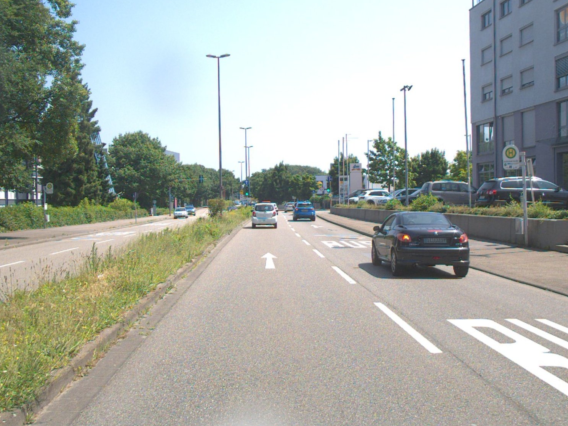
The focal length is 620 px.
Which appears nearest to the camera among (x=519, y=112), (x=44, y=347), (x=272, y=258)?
(x=44, y=347)

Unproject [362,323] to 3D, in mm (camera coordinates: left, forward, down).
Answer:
(-1020, 7982, 1356)

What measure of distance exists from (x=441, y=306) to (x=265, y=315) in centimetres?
281

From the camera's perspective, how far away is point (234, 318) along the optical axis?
840 cm

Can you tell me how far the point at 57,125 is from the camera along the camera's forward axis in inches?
1247

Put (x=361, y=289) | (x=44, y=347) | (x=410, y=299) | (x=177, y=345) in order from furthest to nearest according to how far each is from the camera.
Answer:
(x=361, y=289) → (x=410, y=299) → (x=177, y=345) → (x=44, y=347)

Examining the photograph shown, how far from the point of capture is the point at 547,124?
1680 inches

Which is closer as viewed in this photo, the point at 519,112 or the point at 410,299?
the point at 410,299

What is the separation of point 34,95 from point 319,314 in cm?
2395

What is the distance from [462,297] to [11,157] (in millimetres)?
24016

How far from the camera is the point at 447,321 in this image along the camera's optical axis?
27.1ft

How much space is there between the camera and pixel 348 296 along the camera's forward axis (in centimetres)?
1051

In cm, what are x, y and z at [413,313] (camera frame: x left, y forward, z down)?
(-185, 885, 137)

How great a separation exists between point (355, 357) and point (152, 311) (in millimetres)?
3585

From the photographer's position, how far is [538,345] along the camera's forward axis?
689cm

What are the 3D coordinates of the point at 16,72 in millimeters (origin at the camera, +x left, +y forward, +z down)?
(12425, 28318, -6239)

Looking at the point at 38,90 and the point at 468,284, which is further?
the point at 38,90

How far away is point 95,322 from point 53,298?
214cm

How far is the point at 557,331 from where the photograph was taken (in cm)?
766

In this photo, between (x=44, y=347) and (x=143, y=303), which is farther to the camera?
(x=143, y=303)

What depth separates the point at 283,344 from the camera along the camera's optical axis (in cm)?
684

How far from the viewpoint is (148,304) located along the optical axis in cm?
890

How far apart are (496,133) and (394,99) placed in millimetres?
13054
